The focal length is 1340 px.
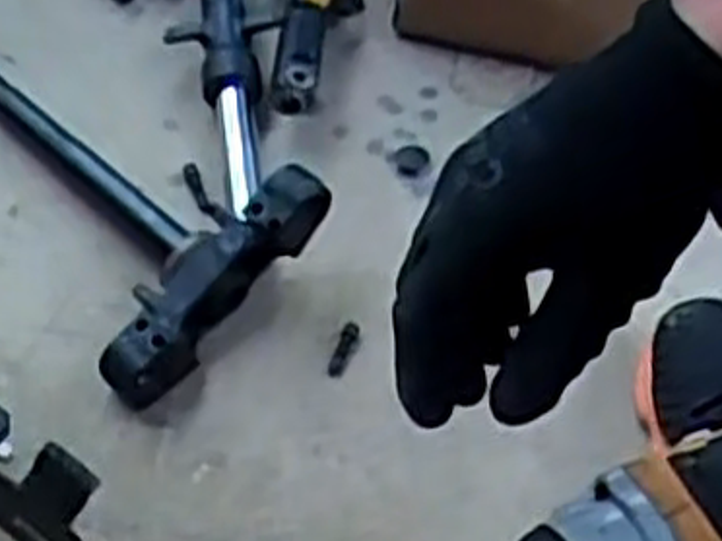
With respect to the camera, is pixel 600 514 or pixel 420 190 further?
pixel 420 190

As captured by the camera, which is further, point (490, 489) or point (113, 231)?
point (113, 231)

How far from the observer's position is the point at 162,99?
992mm

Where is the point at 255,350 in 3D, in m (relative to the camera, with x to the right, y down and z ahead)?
(-0.069, 0.051, 0.869)

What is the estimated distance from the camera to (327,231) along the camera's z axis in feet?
2.990

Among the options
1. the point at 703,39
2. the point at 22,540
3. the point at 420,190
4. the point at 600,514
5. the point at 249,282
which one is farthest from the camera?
the point at 420,190

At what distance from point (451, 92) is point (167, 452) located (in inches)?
14.83

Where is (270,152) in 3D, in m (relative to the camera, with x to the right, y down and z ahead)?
(-0.066, -0.086, 0.972)

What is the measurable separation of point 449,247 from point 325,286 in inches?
17.90

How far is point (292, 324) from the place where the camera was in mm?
885

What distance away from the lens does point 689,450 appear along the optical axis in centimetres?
53.8

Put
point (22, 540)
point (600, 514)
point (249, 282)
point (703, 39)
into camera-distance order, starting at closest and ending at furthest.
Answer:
point (703, 39) → point (600, 514) → point (22, 540) → point (249, 282)

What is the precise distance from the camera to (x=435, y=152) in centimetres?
99.3

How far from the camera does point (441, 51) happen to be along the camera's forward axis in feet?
3.374

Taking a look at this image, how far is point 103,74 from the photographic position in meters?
1.004

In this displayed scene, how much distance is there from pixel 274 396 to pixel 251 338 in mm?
46

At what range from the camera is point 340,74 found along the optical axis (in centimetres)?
101.4

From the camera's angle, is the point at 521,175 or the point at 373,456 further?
the point at 373,456

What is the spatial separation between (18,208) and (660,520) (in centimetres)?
56.6

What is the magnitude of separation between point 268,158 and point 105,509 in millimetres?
296

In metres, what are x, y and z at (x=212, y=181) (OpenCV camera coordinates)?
(-0.108, -0.065, 0.966)

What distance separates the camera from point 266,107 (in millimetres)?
981

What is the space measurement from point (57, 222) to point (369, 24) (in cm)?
31.3
